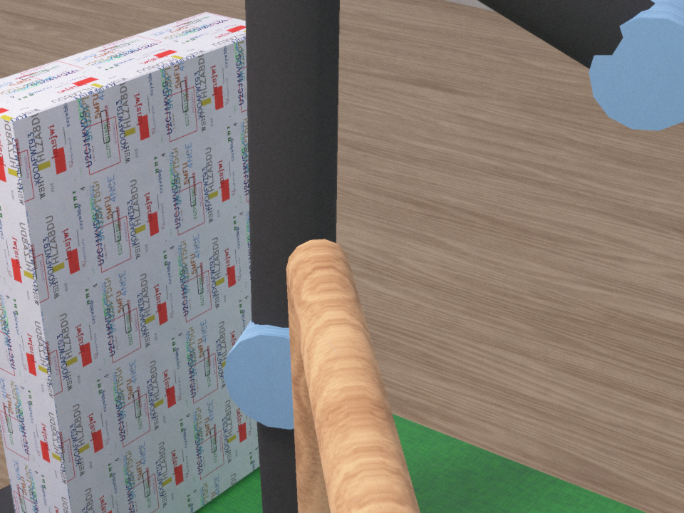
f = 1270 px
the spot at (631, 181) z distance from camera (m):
2.8
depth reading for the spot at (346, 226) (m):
2.7
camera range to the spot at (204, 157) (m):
0.7
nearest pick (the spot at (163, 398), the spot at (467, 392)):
spot at (163, 398)
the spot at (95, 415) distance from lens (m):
0.7
